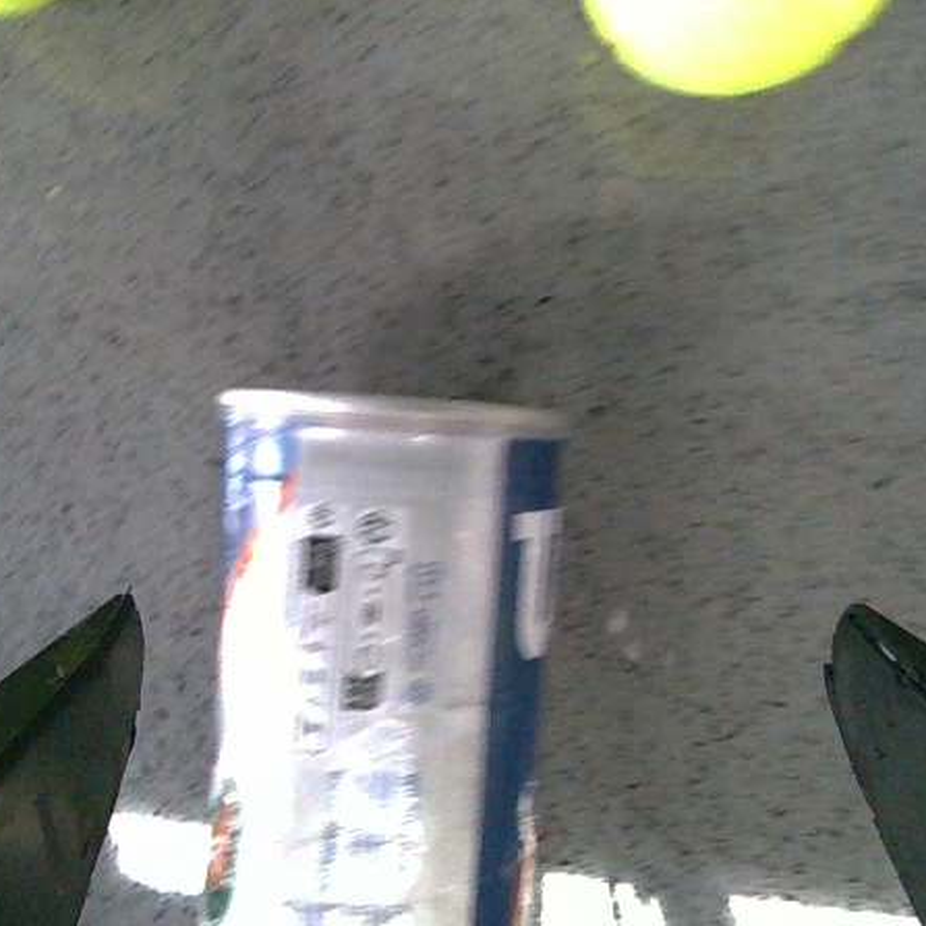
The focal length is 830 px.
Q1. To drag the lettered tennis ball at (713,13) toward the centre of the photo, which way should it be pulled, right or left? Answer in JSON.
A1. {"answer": "left"}

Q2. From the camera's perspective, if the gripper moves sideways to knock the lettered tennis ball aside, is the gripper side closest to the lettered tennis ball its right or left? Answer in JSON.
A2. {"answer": "right"}

